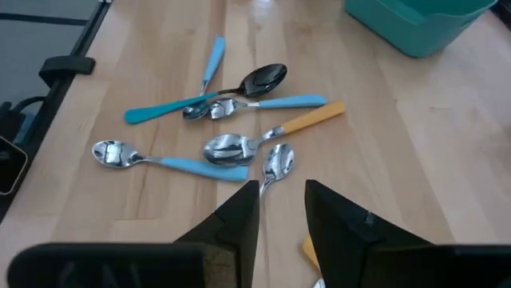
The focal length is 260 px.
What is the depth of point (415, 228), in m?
0.26
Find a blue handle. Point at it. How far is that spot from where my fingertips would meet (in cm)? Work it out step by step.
Where the fingertips would meet: pixel (282, 189), depth ≈ 10.9 cm
Blue handle: pixel (235, 174), depth ≈ 25.8 cm
Forward = object depth - fingertip depth = 25.8 - 10.9 = 14.9 cm
Right of the fingertips ≈ -3.3 cm
Down from the fingertips ≈ 1.1 cm
Total distance = √(forward² + right² + down²) = √(14.9² + (-3.3)² + 1.1²) = 15.3 cm
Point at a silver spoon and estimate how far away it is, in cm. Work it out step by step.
Position in the image: (114, 153)
Edges: (92, 151), (248, 169)
Size in pixels = √((248 - 92)² + (169 - 151)²) = 157 px
True size ≈ 15.4 cm
Depth = focal length · true size / size in pixels = 260 · 15.4 / 157 = 25.5 cm
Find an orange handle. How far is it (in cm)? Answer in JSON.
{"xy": [334, 108], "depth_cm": 32.4}
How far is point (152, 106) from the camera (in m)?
0.30
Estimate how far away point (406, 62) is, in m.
0.40
